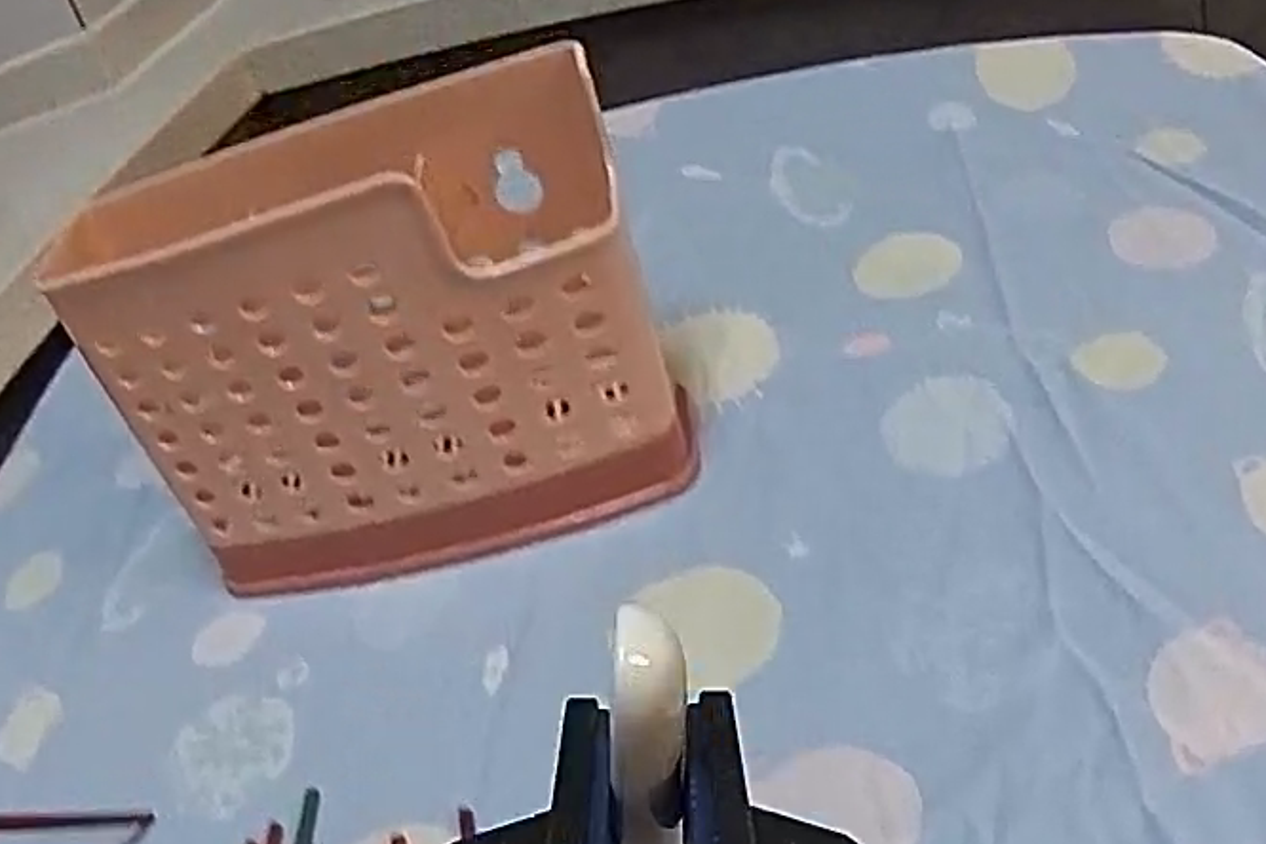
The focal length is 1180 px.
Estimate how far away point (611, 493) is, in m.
0.401
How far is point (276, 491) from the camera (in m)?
0.390
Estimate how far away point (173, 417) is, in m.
0.368
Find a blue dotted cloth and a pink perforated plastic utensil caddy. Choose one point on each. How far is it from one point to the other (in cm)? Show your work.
Blue dotted cloth: pixel (1135, 546), depth ≈ 32.9 cm
Pink perforated plastic utensil caddy: pixel (375, 331), depth ≈ 34.8 cm
Difference in the image plane ≈ 23.6 cm
Depth difference = 34.8 - 32.9 = 1.9 cm
Total distance = sqrt(difference in the image plane^2 + depth difference^2) = sqrt(23.6^2 + 1.9^2) = 23.7 cm
